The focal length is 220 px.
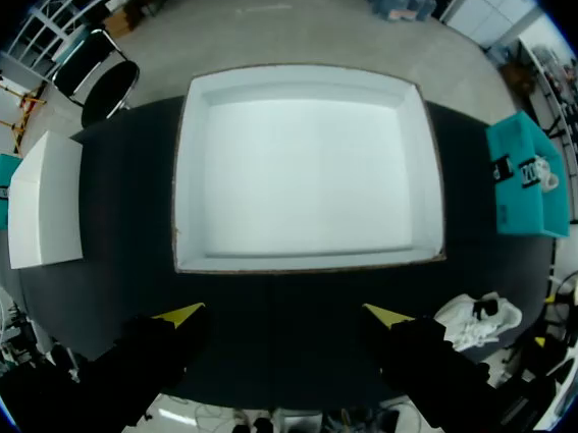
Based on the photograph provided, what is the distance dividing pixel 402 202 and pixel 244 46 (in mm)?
812

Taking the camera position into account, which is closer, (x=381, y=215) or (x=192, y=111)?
(x=192, y=111)

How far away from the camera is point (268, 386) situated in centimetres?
33.0

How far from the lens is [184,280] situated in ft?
1.116

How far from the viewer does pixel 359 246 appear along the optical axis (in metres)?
0.345

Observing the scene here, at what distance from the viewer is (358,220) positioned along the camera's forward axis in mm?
348

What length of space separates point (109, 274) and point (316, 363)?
472 mm

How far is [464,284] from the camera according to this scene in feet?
1.133

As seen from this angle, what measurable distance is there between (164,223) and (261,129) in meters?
0.242

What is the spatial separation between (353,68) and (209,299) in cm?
45.0

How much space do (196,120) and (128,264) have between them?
307 millimetres

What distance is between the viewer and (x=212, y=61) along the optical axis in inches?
25.04

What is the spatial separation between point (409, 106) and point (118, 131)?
61.1cm

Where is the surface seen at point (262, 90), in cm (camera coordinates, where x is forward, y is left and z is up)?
(32.6, 4.5, 22.0)

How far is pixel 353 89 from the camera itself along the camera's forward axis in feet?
1.056

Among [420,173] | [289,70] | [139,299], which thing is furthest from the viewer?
[139,299]

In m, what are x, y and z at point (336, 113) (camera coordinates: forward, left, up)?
(0.359, -0.088, 0.191)

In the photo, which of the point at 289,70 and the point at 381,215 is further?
the point at 381,215

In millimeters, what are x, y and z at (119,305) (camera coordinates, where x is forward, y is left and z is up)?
(333, 372, -189)

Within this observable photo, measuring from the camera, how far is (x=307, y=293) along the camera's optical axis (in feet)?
1.123

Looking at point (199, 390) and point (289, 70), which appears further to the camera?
point (199, 390)

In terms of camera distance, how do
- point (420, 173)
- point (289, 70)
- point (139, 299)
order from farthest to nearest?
point (139, 299) > point (420, 173) > point (289, 70)

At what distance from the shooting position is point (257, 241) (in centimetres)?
34.3
